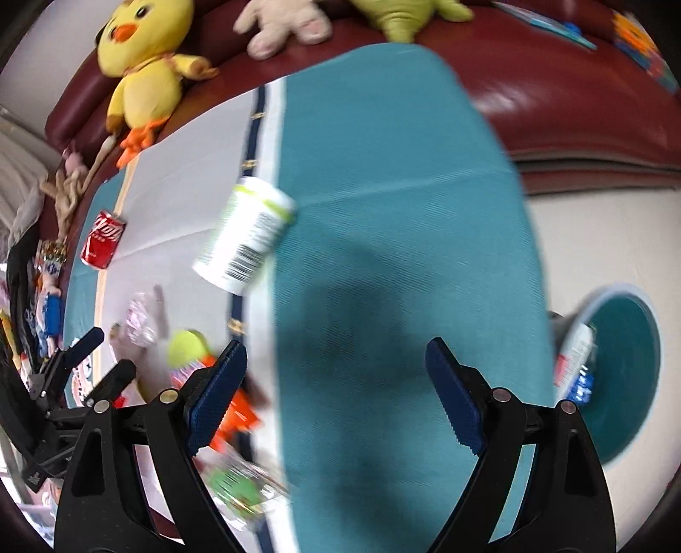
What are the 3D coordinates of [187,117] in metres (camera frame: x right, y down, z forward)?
(-0.353, -0.373, 0.466)

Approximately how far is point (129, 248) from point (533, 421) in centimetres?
46.8

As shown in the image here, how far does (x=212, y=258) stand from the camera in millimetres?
183

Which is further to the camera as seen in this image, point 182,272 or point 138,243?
point 138,243

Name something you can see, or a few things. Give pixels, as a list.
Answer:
- teal bin (626, 374)

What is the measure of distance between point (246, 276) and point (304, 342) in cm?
6.9

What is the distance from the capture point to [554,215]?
0.58 metres

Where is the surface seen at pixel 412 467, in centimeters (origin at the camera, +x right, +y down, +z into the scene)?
(5.5, 14.0, 14.6)

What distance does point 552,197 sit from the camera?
588mm

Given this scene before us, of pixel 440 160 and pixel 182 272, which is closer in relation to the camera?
pixel 440 160

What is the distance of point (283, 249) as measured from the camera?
0.728 ft

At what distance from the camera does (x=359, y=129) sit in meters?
0.23

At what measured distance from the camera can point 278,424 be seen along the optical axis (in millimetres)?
183

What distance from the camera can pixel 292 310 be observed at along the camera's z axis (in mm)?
205

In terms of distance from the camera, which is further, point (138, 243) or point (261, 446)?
point (138, 243)

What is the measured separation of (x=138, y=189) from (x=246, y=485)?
468mm

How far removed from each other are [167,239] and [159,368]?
0.16 metres

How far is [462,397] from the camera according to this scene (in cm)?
7.3
